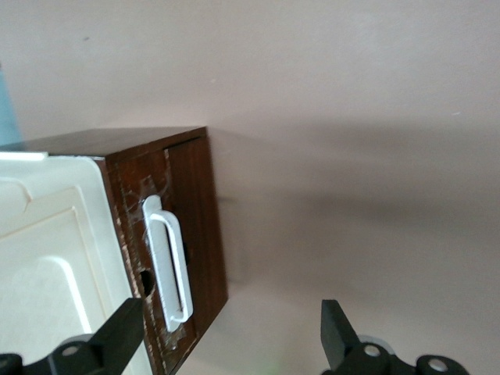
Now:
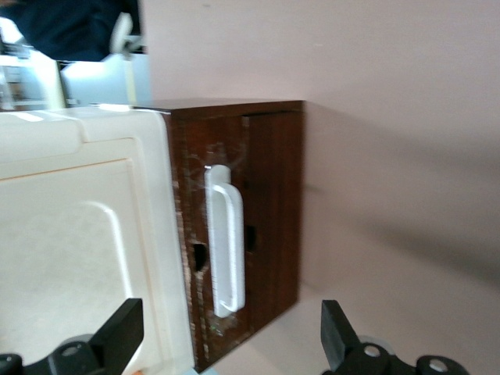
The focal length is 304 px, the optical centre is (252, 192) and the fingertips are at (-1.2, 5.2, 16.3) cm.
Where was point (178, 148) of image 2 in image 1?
[116, 189]
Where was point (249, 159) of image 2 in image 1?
[173, 185]
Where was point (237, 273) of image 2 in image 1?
[184, 287]
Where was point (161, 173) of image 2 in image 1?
[103, 214]
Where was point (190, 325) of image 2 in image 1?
[147, 348]
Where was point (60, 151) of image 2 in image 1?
[7, 214]
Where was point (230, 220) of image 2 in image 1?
[172, 241]
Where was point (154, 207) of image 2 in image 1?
[101, 247]
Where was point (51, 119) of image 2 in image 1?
out of view
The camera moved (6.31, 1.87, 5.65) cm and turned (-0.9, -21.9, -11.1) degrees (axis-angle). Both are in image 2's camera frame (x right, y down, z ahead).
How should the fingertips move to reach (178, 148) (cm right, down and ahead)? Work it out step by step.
Same point in image 1: (116, 189)
Lens distortion: small
With the camera's turn undone = (116, 189) rotated by (0.9, 21.9, 11.1) degrees = (243, 171)
Shift in x = 243 - 178 = 65 px
Pixels from centre = 243 - 252 = -9 px
Depth = (focal length * move right - pixels from centre * move ahead) / shift = (304 * 6.31 - (-9) * 5.65) / 65 = (1918.24 - (-50.85)) / 65 = 1969.09 / 65 = 30.3 cm
Right of the camera = (x - centre x) * depth / focal length = (178 - 252) * 30.3 / 304 = -7.4 cm
Down from the camera = (y - centre y) * depth / focal length = (148 - 192) * 30.3 / 304 = -4.4 cm
From the fingertips = (right, down, depth) - fingertips = (-7.4, -4.4, 30.3) - (-1.2, 5.2, 16.3) = (-6.2, -9.6, 14.0) cm
Is that point where the fingertips would close? no
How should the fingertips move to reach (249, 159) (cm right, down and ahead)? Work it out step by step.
Same point in image 1: (173, 185)
Lens distortion: small
With the camera's turn undone = (173, 185) rotated by (0.9, 21.9, 11.1) degrees = (294, 177)
Shift in x = 294 - 249 = 45 px
Pixels from centre = 294 - 252 = 42 px
Depth = (focal length * move right - pixels from centre * move ahead) / shift = (304 * 6.31 - 42 * 5.65) / 45 = (1918.24 - 237.3) / 45 = 1680.94 / 45 = 37.4 cm
Right of the camera = (x - centre x) * depth / focal length = (249 - 252) * 37.4 / 304 = -0.4 cm
Down from the camera = (y - centre y) * depth / focal length = (159 - 192) * 37.4 / 304 = -4.1 cm
From the fingertips = (right, down, depth) - fingertips = (-0.4, -4.1, 37.4) - (-1.2, 5.2, 16.3) = (0.8, -9.3, 21.1) cm
Is that point where the fingertips would close? no
